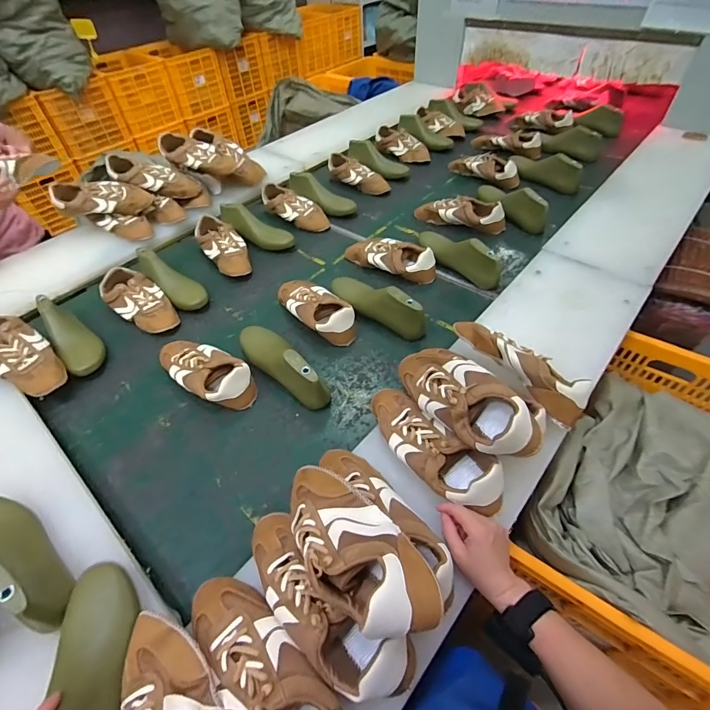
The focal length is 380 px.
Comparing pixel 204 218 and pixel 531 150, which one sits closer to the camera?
pixel 204 218

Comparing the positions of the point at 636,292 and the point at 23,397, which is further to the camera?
the point at 636,292

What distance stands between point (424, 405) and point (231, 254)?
2.187ft

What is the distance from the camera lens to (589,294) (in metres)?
0.81

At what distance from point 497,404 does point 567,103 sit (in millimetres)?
1700

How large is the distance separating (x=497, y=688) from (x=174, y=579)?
442 mm

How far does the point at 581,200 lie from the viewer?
44.26 inches

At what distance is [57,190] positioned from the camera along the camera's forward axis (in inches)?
39.91

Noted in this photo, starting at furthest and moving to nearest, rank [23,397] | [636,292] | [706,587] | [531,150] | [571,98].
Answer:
[571,98] → [531,150] → [636,292] → [23,397] → [706,587]

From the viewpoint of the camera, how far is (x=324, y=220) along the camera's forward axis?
111.3cm

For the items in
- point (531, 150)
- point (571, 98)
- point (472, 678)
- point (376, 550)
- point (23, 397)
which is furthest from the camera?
point (571, 98)

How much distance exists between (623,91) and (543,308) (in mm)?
1428

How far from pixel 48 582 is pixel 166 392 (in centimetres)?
35.2

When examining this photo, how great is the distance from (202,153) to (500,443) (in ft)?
3.71

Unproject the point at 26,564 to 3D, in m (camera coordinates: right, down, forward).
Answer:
(-0.410, 0.261, 0.476)

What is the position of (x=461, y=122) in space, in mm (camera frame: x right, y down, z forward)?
(430, -938, 1534)

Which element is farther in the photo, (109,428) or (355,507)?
(109,428)

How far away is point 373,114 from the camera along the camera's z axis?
1.54 metres

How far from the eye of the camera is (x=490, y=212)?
103.5 cm

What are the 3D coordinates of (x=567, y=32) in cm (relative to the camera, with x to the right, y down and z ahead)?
(80.1, -121.8, 143.8)

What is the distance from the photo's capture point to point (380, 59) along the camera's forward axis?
7.595 ft

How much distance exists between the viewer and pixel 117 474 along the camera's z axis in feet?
2.14

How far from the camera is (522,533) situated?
0.68m
